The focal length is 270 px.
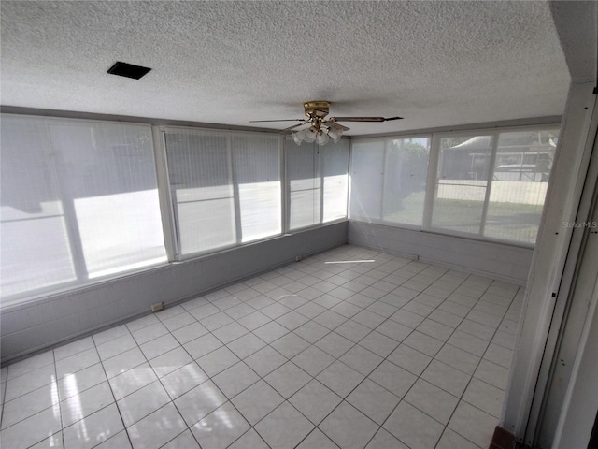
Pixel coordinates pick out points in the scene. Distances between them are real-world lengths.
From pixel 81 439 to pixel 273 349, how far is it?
1.58m

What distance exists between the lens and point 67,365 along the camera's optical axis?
2596 millimetres

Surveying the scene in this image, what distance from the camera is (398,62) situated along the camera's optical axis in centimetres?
152

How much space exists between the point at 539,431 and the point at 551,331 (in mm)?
635

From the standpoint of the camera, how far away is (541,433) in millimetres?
1527

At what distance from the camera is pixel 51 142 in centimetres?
263

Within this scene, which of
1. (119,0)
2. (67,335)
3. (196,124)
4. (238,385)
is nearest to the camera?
(119,0)

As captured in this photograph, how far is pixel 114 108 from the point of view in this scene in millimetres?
2602

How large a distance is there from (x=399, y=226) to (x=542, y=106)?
9.78 ft

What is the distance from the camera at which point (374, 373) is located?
2.46 metres

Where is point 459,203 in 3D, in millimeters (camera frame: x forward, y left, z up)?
(4559, -2734, 359)

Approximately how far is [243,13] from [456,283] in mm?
4552

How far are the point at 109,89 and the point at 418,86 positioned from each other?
2298 mm

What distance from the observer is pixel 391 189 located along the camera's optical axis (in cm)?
543

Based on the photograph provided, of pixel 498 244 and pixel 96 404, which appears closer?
pixel 96 404

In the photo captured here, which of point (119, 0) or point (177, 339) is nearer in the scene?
point (119, 0)

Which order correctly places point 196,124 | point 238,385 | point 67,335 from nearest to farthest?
point 238,385 → point 67,335 → point 196,124

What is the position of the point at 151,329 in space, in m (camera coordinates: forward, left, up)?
(3.14, 1.73, -1.23)

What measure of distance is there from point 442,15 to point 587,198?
1087 mm

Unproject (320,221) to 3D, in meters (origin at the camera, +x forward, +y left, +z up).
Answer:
(5.77, -0.47, 0.07)

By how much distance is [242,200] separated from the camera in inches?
169

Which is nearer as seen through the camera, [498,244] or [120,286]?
[120,286]

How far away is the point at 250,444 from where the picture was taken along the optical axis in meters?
1.86
